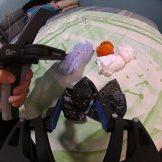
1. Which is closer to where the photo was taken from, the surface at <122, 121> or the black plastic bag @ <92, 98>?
the surface at <122, 121>
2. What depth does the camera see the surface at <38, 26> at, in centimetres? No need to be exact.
roughly 8 centimetres
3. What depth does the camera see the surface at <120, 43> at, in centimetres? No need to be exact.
roughly 23 centimetres
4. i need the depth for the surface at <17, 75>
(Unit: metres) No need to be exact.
roughly 0.09 metres
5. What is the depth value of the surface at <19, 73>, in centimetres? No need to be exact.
roughly 10 centimetres
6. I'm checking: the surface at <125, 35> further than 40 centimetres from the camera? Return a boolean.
false
